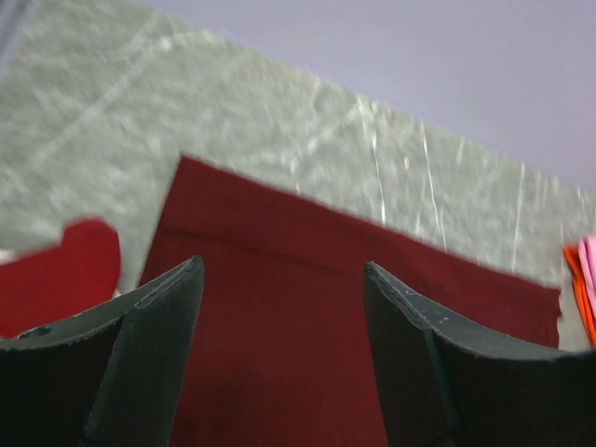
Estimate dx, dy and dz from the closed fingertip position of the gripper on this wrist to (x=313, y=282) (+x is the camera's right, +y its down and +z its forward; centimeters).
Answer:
(2.6, 5.0, 28.5)

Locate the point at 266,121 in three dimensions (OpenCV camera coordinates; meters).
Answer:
(-0.039, -0.136, 0.476)

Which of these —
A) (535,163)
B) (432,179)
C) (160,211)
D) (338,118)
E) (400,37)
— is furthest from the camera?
(535,163)

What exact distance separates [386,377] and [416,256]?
1.371ft

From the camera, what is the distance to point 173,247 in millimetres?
382

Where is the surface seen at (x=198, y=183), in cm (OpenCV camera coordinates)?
(-11.1, -4.7, 41.2)

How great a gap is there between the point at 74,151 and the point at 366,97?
0.406 m

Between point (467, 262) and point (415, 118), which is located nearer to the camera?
point (467, 262)

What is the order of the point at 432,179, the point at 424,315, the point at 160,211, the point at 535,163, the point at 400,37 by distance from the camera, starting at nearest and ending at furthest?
the point at 424,315 < the point at 160,211 < the point at 400,37 < the point at 432,179 < the point at 535,163

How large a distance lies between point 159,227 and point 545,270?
24.35 inches

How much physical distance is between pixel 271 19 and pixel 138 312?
466 mm

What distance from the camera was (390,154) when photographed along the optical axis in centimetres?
54.8

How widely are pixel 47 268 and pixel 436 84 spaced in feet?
1.722

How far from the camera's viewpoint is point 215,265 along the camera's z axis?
39.4 centimetres

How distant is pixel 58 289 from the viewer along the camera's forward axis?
241 millimetres

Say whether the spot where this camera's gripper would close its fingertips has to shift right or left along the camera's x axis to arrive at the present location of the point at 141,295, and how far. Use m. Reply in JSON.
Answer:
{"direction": "left", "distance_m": 0.038}

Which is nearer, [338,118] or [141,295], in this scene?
[141,295]

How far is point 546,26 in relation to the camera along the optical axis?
42.9cm

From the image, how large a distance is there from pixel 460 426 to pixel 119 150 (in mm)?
409

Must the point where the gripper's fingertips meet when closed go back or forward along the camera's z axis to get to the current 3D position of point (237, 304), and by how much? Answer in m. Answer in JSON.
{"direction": "forward", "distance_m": 0.242}

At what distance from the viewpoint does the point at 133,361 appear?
87 millimetres

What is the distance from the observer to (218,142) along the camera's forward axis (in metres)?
0.439

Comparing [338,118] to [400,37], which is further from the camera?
[338,118]

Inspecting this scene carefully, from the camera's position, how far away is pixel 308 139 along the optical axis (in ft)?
1.624

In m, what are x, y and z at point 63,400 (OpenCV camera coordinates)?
(-0.040, 0.030, 0.063)

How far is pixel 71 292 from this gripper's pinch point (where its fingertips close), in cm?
17.5

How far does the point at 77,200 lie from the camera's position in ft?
1.177
